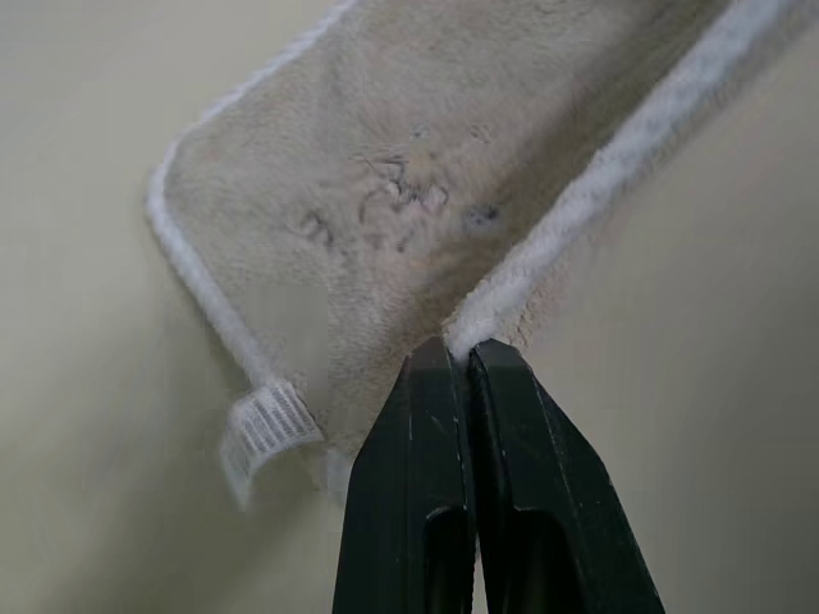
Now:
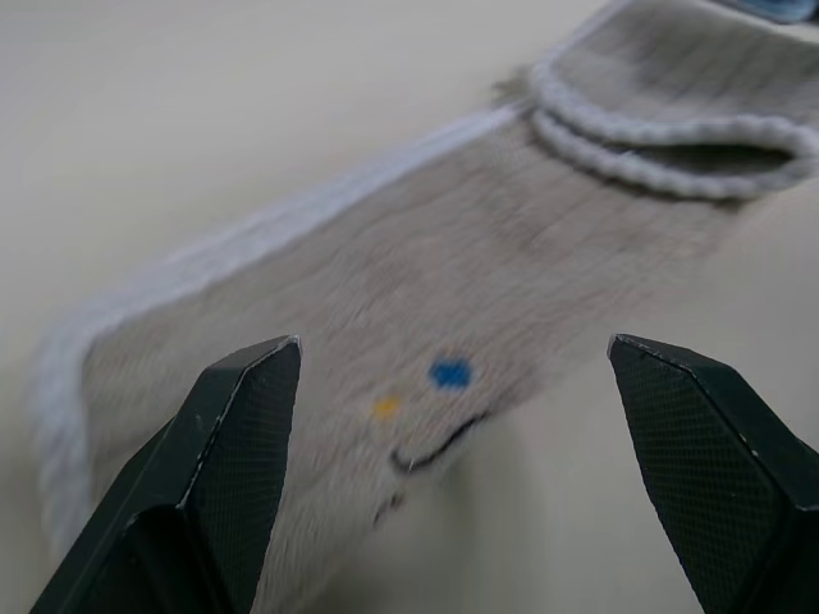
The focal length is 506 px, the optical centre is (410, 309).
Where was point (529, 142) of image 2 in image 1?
out of view
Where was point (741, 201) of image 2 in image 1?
out of view
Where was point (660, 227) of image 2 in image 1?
out of view
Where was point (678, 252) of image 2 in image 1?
out of view
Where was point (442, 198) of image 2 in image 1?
out of view
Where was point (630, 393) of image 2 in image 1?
on the gripper
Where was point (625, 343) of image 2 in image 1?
on the gripper
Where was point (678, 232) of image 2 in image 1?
out of view
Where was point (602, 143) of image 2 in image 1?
out of view
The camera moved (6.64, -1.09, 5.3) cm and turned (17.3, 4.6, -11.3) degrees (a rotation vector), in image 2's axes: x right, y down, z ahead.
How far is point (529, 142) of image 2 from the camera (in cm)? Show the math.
In image 1: out of view, so can't triangulate
Estimated depth: about 21.1 cm
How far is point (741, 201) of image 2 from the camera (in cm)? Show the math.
In image 1: out of view, so can't triangulate
Estimated depth: about 18.9 cm
